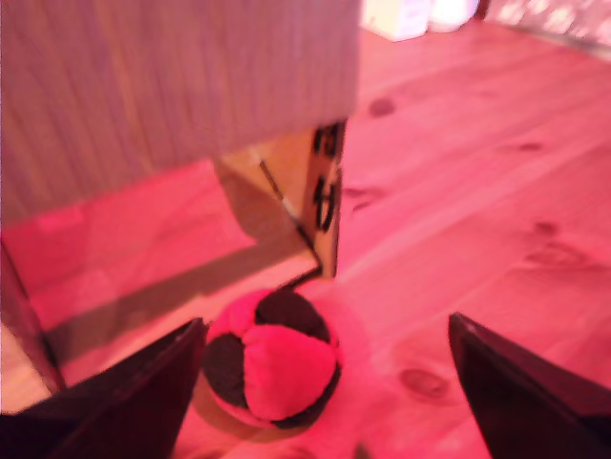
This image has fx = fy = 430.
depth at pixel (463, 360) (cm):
11.7
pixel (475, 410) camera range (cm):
11.0
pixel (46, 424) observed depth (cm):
6.6
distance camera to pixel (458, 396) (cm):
19.7
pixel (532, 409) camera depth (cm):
8.6
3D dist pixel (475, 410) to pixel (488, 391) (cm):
1.0
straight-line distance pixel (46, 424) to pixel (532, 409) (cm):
8.7
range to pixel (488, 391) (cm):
10.3
